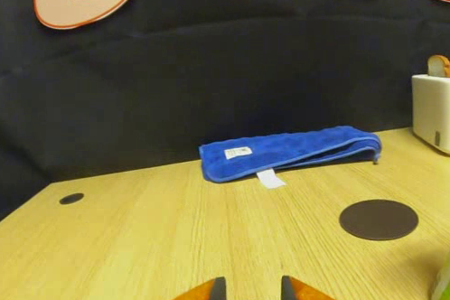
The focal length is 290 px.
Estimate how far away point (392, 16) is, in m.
0.518
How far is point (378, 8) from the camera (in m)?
0.517
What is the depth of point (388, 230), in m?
0.299
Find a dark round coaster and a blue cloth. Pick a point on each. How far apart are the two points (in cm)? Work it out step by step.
Dark round coaster: pixel (379, 218), depth ~ 32.9 cm
Blue cloth: pixel (286, 150), depth ~ 57.5 cm
Offset across the image ~ 13.8 cm
Depth offset = 57.5 - 32.9 = 24.6 cm
Distance = sqrt(offset across the image**2 + depth offset**2) = sqrt(13.8**2 + 24.6**2) = 28.2 cm
